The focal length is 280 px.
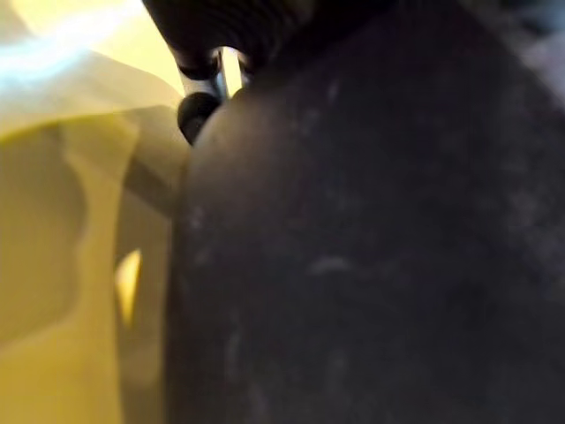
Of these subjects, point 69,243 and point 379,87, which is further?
point 69,243

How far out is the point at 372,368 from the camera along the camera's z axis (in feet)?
0.132

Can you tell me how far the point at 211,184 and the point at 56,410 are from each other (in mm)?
91

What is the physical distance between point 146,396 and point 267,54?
0.091 meters

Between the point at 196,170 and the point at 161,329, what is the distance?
0.044 m

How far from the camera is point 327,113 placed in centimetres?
5.2

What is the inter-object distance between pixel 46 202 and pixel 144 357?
0.286 feet

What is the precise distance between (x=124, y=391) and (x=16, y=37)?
0.523ft

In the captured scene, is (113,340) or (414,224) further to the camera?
(113,340)

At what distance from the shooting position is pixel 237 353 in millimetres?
53

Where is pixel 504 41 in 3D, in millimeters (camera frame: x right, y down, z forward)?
(33, -28, 42)

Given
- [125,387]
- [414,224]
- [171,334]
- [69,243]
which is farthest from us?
[69,243]

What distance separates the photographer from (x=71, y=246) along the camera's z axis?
0.389 feet

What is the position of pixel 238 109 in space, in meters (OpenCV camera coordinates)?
(-0.012, -0.028, 0.065)

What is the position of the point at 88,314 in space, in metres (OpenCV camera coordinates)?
(-0.080, 0.035, 0.111)

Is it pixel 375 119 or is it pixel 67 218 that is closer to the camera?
pixel 375 119

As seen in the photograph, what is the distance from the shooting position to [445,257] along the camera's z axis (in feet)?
0.133

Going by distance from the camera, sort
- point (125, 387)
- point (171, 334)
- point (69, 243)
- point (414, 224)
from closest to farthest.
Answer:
point (414, 224)
point (171, 334)
point (125, 387)
point (69, 243)

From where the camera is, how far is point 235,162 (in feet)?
0.205

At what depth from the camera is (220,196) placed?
6.3cm

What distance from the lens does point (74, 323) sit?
0.107m

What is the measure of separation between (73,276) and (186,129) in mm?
78

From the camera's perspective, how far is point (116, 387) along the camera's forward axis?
3.99 inches
